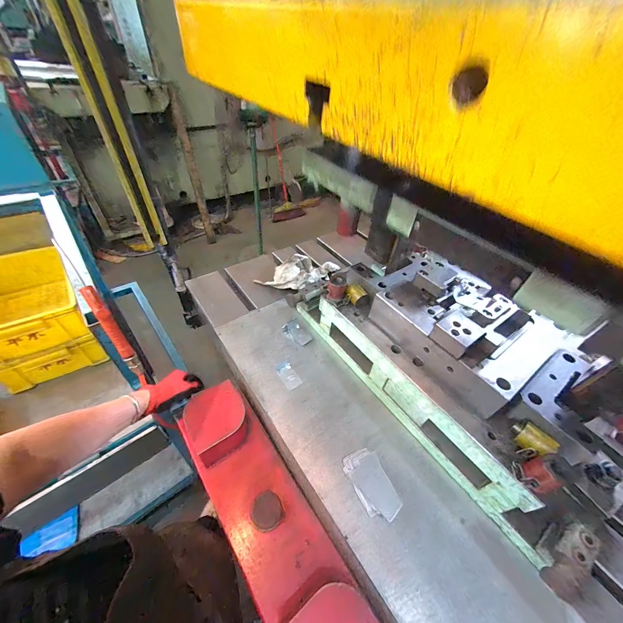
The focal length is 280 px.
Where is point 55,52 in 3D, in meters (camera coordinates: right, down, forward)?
(-1.569, -1.583, 1.701)

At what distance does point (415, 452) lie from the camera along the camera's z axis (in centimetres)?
54.1

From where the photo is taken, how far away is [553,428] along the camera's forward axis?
41.4cm

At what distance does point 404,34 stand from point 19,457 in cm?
57.3

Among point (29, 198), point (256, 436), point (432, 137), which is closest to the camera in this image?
point (432, 137)

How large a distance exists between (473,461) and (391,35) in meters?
0.559

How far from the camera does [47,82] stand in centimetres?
158.4

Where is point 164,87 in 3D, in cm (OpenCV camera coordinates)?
(-103.7, -157.3, 195.4)

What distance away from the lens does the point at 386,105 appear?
214 mm

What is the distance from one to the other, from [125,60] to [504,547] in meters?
2.725

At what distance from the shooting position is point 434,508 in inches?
19.13

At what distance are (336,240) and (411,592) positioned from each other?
3.061ft

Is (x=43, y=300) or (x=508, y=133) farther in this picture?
(x=43, y=300)

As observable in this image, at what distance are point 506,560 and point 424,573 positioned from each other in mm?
142

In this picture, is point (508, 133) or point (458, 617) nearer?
point (508, 133)

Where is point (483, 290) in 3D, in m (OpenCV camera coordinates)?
(0.359, -0.044, 0.580)

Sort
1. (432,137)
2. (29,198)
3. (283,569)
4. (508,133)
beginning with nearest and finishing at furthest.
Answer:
(508,133) → (432,137) → (283,569) → (29,198)

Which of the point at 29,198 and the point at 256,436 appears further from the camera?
the point at 29,198

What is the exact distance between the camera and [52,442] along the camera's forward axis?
374 millimetres

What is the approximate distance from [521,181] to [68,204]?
286.2cm

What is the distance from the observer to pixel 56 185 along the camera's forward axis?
6.339ft

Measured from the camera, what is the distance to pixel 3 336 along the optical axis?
663mm

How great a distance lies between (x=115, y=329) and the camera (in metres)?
0.500
